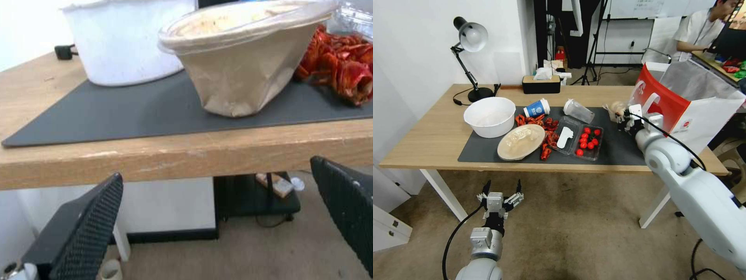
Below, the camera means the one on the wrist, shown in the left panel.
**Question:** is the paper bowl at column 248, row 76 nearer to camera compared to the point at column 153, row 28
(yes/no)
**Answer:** Yes

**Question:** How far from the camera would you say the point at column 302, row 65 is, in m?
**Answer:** 0.266 m

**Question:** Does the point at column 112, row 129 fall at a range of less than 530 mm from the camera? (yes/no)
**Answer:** Yes

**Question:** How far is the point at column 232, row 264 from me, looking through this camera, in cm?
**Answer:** 98.8 cm

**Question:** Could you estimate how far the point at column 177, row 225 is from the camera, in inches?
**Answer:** 45.1 in

